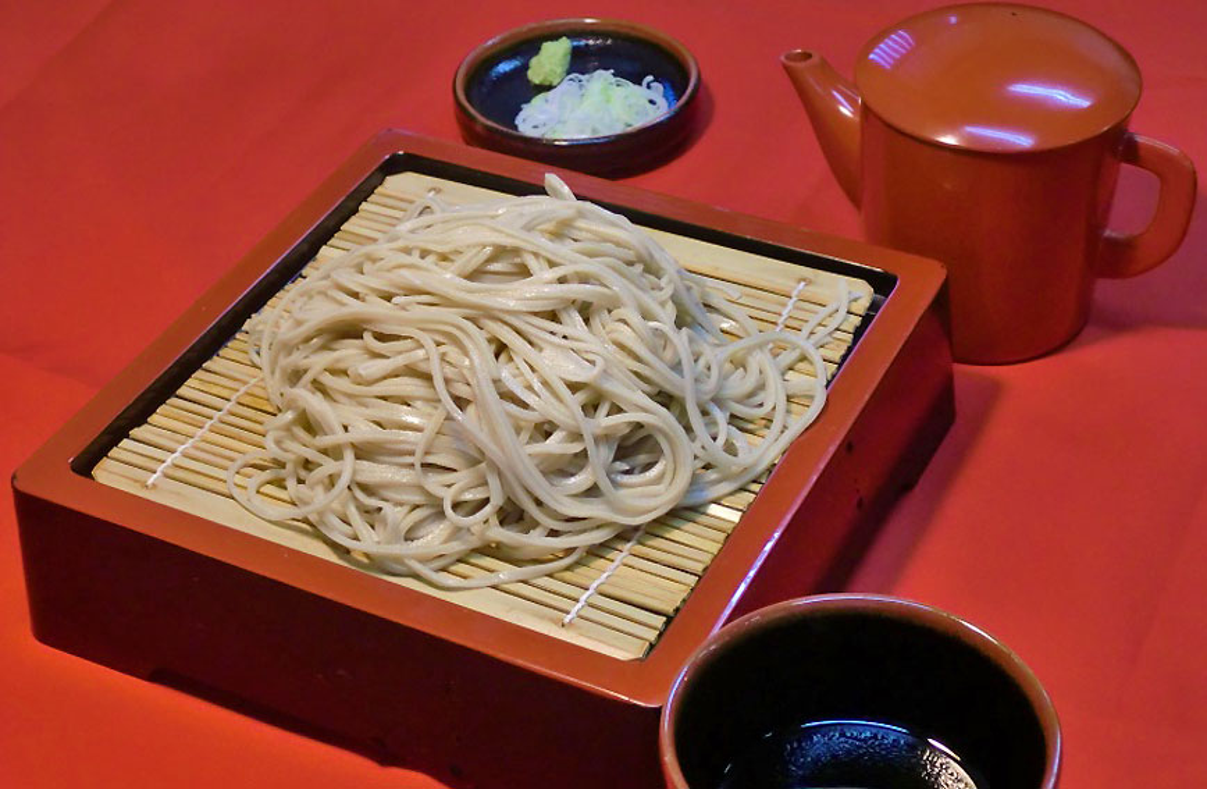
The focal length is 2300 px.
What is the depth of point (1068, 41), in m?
0.698
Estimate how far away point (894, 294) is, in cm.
66.8
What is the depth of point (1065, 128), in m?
0.675
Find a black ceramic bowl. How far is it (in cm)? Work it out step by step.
Location: (590, 50)
Opposite edges: (454, 92), (695, 95)
Size in pixels = √((695 − 454)² + (95 − 92)²) = 241 px
Real size ≈ 8.8 cm
Depth = focal length × real size / size in pixels = 2300 × 8.8 / 241 = 84.0 cm
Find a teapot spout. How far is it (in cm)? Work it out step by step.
Location: (829, 113)
Opposite edges: (804, 50), (858, 203)
Size in pixels = √((858 − 804)² + (203 − 50)²) = 162 px
Real size ≈ 5.2 cm
Depth = focal length × real size / size in pixels = 2300 × 5.2 / 162 = 73.8 cm
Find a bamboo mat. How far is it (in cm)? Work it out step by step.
Location: (555, 601)
Opposite edges: (104, 457), (800, 407)
Size in pixels = √((800 − 104)² + (457 − 407)²) = 698 px
Real size ≈ 19.2 cm
Depth = focal length × real size / size in pixels = 2300 × 19.2 / 698 = 63.3 cm
